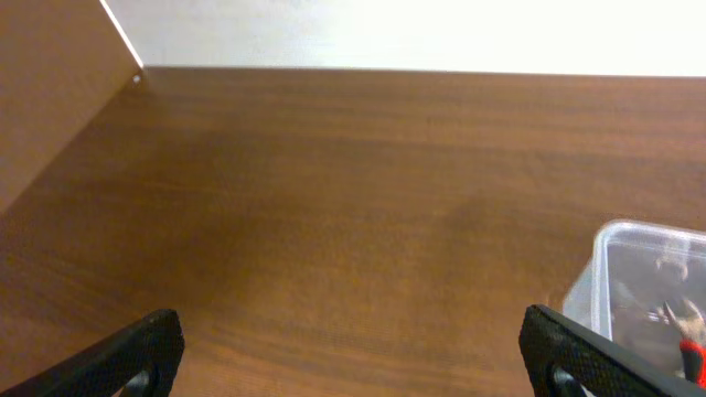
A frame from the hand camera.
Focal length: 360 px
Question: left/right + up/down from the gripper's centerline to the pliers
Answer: 21.7 cm right and 10.4 cm down

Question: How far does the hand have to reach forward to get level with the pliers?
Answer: 10.0 cm

